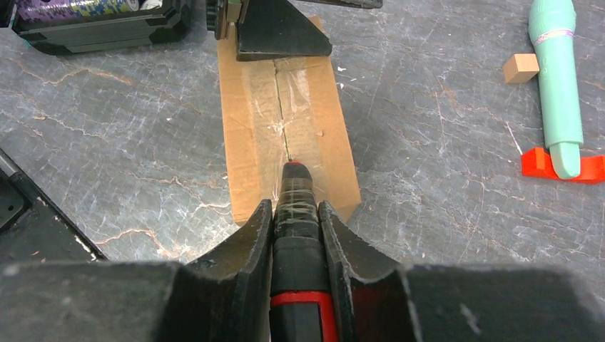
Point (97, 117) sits 392 millimetres from the camera.
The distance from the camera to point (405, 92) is 383 millimetres.
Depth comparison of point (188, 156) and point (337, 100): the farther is point (188, 156).
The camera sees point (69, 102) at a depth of 401 millimetres.
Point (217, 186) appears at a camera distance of 356 millimetres.
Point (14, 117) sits 398 millimetres from the camera.
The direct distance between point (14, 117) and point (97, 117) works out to 111 millimetres.
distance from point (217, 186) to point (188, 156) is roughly 54 millimetres
